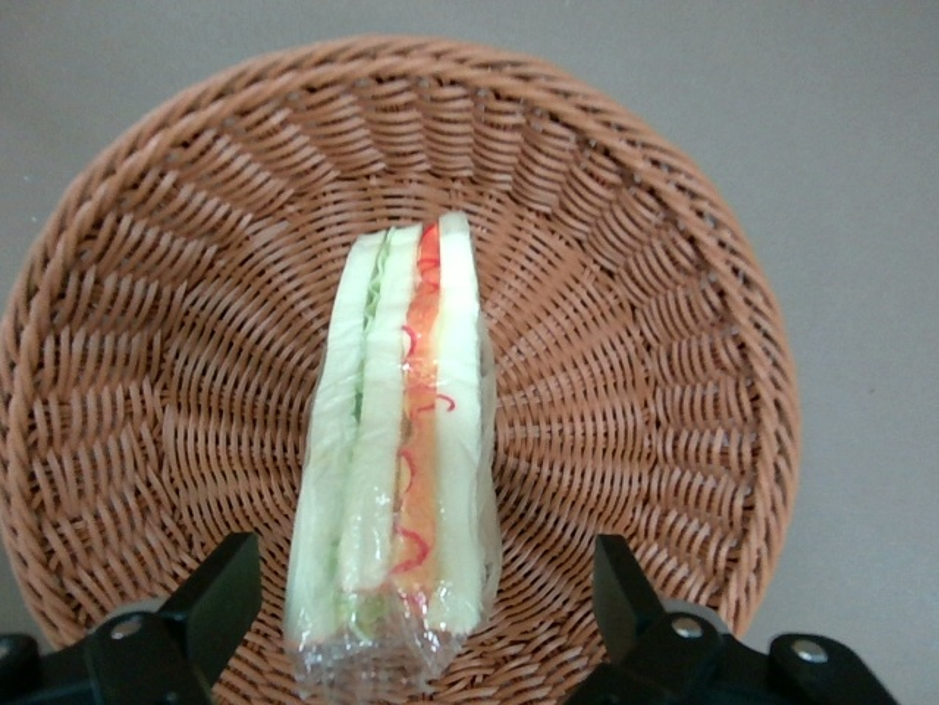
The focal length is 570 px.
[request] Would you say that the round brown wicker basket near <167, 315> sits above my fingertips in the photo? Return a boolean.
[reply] true
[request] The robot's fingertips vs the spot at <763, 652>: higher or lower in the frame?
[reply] higher
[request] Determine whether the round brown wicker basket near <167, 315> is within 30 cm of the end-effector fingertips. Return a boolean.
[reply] true
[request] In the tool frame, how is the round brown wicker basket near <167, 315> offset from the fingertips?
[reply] left by 11.6 cm, up by 5.8 cm, forward by 8.6 cm
